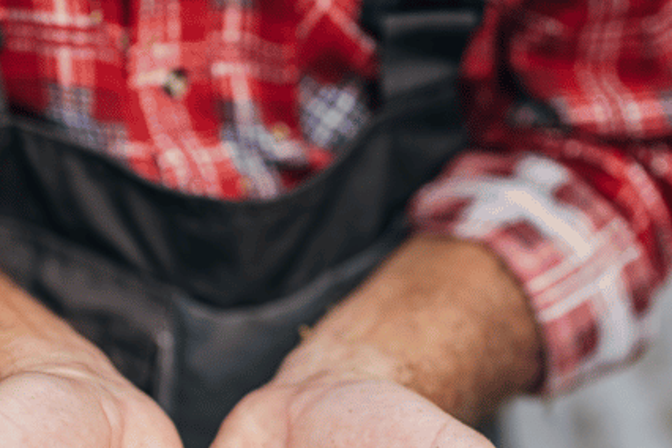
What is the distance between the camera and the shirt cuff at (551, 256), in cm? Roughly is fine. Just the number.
55

